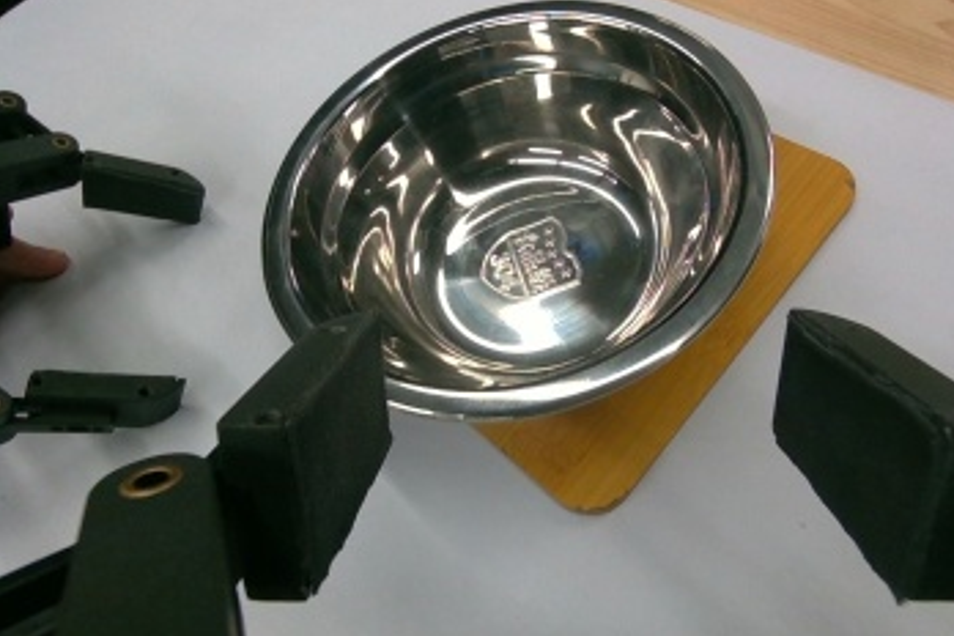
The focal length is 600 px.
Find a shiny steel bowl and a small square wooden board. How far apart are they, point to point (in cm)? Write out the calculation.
Shiny steel bowl: at (522, 201), depth: about 20.4 cm
Small square wooden board: at (640, 442), depth: about 16.5 cm
Offset across the image: about 8.1 cm
Depth offset = 20.4 - 16.5 = 3.9 cm
Straight-line distance = sqrt(offset across the image^2 + depth offset^2) = sqrt(8.1^2 + 3.9^2) = 9.0 cm
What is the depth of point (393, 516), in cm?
17.2
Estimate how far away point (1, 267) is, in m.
0.236
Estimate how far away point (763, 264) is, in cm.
18.3
